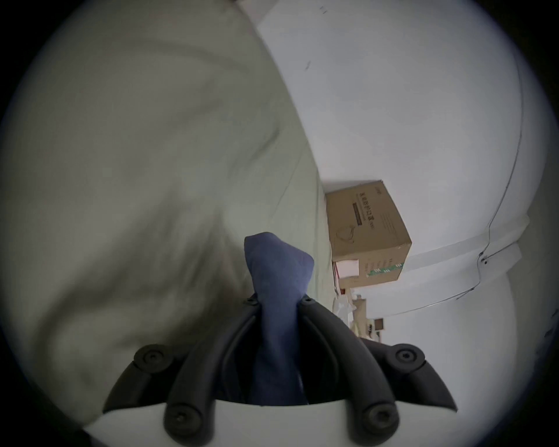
**Tell me whether the spot at (x=198, y=309) is closer to the camera than the spot at (x=212, y=176). True or false?**
True.

**the depth at the spot at (x=339, y=303), in m? Leave out the unit.**
0.735

**The spot at (x=236, y=215) closer than the spot at (x=324, y=292)? True or false?**
True.

**What distance is the spot at (x=320, y=228) from the camera at, in m? Leave out the unit.**
0.670

